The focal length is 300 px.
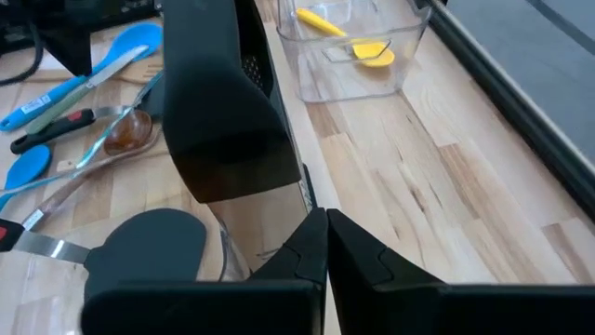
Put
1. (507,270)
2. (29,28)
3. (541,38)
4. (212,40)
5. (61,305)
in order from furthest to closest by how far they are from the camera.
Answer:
(541,38), (29,28), (61,305), (507,270), (212,40)

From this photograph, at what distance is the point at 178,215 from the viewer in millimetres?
340

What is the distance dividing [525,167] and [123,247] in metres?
0.45

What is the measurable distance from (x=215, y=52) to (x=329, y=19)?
459mm

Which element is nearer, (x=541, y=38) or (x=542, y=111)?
(x=542, y=111)

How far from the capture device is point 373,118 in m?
0.39

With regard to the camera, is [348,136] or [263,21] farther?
[263,21]

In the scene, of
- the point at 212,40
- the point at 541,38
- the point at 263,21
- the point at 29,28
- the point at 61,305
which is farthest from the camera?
the point at 541,38

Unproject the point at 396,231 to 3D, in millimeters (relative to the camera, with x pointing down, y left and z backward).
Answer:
(64, -101, -310)

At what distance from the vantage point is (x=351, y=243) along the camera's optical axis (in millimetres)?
75

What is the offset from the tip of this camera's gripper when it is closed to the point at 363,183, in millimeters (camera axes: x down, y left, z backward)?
(-2, -64, -233)

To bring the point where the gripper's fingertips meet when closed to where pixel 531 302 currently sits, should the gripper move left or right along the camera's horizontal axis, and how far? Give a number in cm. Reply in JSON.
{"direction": "right", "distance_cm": 1.6}

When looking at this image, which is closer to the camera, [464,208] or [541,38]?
[464,208]

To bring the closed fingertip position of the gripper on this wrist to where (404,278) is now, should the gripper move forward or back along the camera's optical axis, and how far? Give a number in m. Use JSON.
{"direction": "back", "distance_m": 0.051}

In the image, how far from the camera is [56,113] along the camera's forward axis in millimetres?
436

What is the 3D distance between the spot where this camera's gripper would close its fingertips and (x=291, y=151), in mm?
41

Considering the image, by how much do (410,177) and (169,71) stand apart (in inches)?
11.54

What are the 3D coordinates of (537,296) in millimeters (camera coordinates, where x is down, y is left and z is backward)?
(14, -27, -34)

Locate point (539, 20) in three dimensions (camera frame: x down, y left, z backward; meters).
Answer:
(-0.848, -1.380, -1.714)

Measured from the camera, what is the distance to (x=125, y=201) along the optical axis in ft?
1.19

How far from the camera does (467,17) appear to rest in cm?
178.6

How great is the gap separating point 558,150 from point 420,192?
0.15m

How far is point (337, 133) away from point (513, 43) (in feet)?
5.91

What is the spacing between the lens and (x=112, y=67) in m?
0.47

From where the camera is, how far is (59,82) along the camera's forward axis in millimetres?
494

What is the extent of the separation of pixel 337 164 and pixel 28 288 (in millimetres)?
359

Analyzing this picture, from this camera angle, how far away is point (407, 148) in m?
0.36
